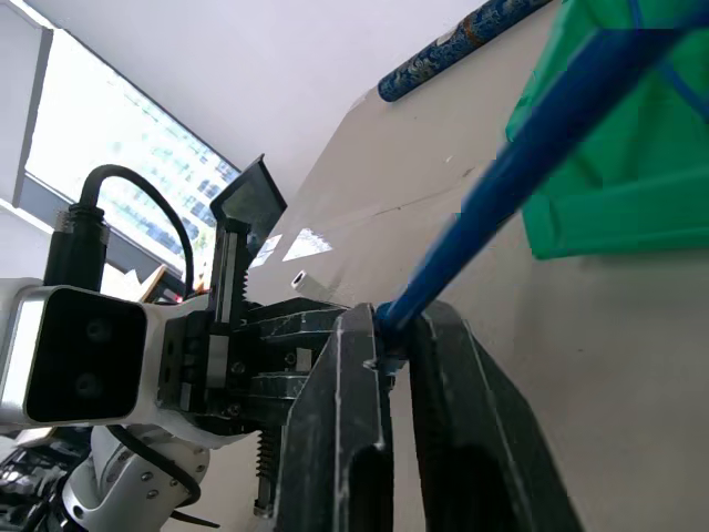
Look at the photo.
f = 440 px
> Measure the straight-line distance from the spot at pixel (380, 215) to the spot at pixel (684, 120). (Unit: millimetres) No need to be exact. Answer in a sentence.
A straight line from the spot at pixel (380, 215) to the spot at pixel (684, 120) would be 268 mm long.
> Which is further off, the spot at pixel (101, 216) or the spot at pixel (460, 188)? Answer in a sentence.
Comparing the spot at pixel (101, 216) with the spot at pixel (460, 188), the object at greater depth is the spot at pixel (460, 188).
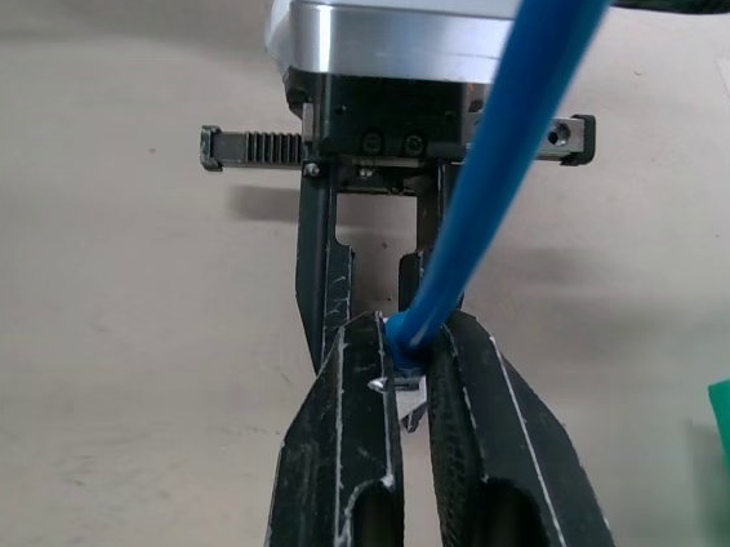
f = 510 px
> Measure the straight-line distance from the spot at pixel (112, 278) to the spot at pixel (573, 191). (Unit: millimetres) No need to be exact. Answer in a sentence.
A straight line from the spot at pixel (112, 278) to the spot at pixel (573, 191) would be 164 mm long.
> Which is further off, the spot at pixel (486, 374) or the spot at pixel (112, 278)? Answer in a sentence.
Comparing the spot at pixel (486, 374) with the spot at pixel (112, 278), the object at greater depth is the spot at pixel (112, 278).
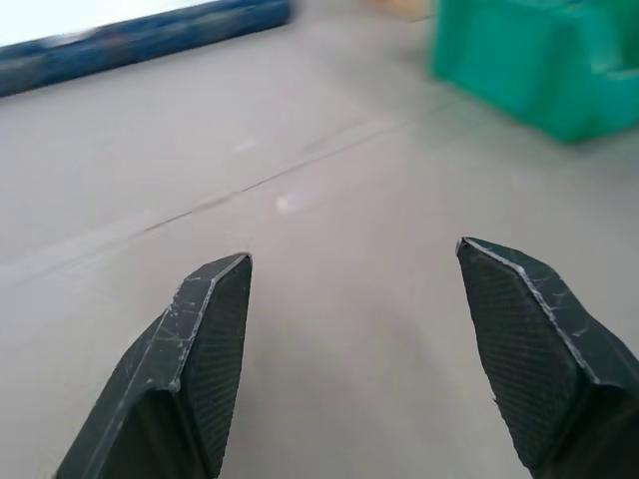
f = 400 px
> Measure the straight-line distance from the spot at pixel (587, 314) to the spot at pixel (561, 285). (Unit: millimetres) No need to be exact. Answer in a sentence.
A straight line from the spot at pixel (587, 314) to the spot at pixel (561, 285) would be 7 mm long.
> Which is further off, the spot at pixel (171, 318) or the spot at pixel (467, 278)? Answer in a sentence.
Comparing the spot at pixel (171, 318) with the spot at pixel (467, 278), the object at greater depth is the spot at pixel (467, 278).
